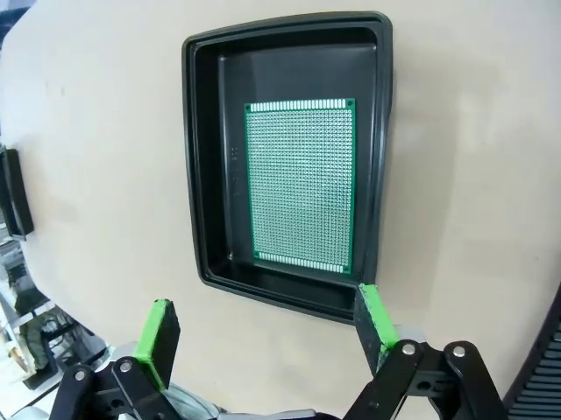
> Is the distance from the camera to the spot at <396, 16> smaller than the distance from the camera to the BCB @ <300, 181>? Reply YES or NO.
YES
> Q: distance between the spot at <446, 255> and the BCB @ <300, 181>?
about 111 mm
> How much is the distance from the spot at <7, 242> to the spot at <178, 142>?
about 2216 mm
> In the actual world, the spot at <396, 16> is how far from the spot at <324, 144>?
about 97 mm
